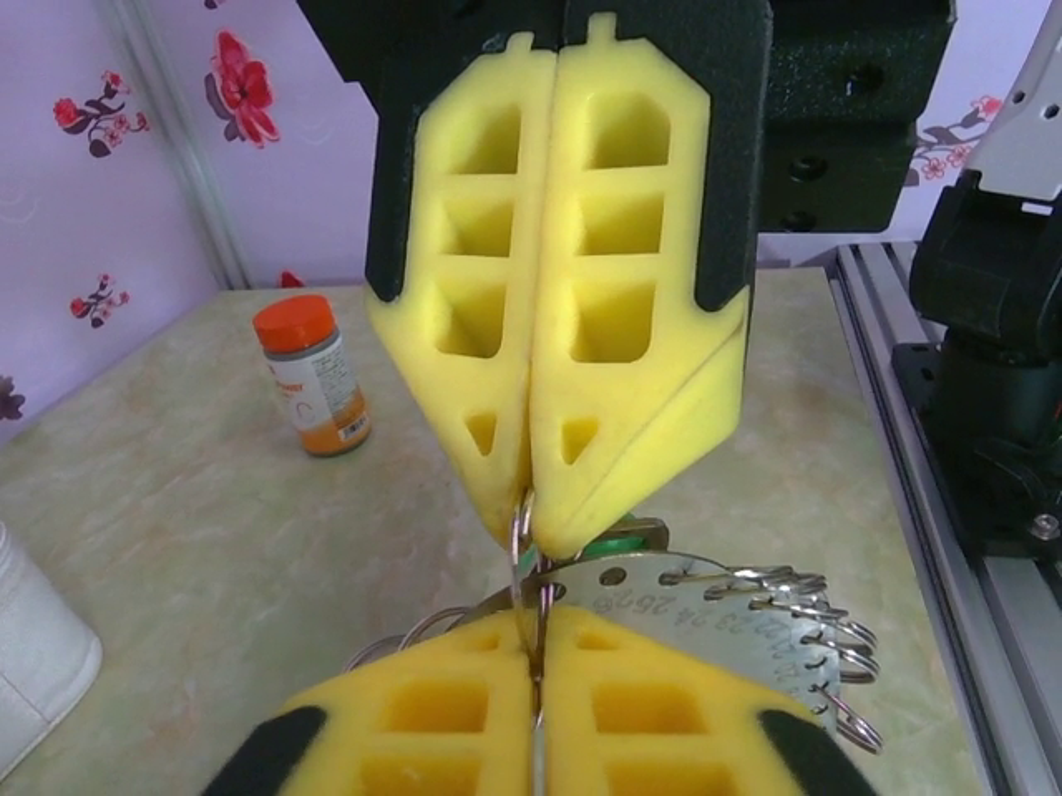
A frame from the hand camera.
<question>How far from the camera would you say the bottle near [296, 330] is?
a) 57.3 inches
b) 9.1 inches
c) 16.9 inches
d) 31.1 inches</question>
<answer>c</answer>
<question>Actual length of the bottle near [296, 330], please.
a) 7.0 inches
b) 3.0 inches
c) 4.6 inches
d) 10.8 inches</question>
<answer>c</answer>
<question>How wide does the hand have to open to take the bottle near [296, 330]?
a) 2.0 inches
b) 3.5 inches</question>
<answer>a</answer>
